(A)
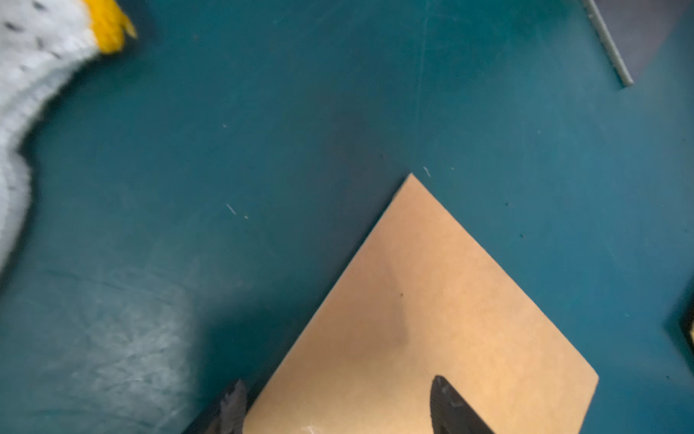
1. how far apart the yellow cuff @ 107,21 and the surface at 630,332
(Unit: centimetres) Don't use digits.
thirty centimetres
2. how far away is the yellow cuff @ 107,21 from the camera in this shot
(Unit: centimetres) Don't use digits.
eight centimetres
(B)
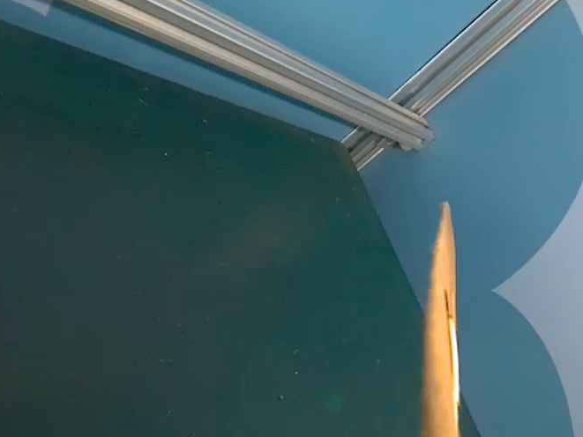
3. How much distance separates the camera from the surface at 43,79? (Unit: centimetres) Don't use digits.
forty-eight centimetres
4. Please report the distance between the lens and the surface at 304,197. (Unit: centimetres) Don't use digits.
sixty-four centimetres
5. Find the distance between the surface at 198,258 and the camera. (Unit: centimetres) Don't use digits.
forty-nine centimetres
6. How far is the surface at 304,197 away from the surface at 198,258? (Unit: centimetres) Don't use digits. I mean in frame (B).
eighteen centimetres
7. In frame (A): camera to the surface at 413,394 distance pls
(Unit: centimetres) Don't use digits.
eleven centimetres
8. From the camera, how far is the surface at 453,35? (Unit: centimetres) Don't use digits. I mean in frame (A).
thirteen centimetres
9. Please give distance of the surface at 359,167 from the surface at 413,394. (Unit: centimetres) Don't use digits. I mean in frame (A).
ten centimetres
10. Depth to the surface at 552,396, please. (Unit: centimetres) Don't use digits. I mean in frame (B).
sixty-three centimetres
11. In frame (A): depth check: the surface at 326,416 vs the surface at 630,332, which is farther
the surface at 630,332
